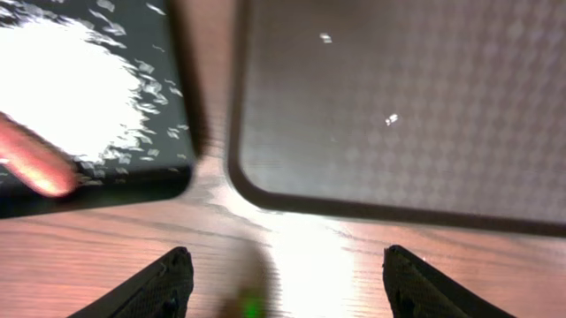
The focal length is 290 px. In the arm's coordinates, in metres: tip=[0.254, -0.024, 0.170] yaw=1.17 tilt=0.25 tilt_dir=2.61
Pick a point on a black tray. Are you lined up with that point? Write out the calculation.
Black tray: at (398, 120)
Where the gripper would land: (277, 157)
Error right in the image ≈ 0.109 m
Error up in the image ≈ 0.034 m
Image right, in the arm's axes = (cos(yaw), sin(yaw)) = (cos(1.17), sin(1.17)) = (0.390, 0.921)
Image up, in the arm's axes = (-sin(yaw), cos(yaw)) = (-0.921, 0.390)
Move = error right × image right + error up × image up = 0.109 × (0.390, 0.921) + 0.034 × (-0.921, 0.390) = (0.011, 0.114) m
Target = tip + move = (0.254, -0.024) + (0.011, 0.114) = (0.265, 0.090) m
Length of the move = √(0.011² + 0.114²) = 0.115 m
Lined up (within 0.02 m)? 0.115 ≥ 0.02, so no
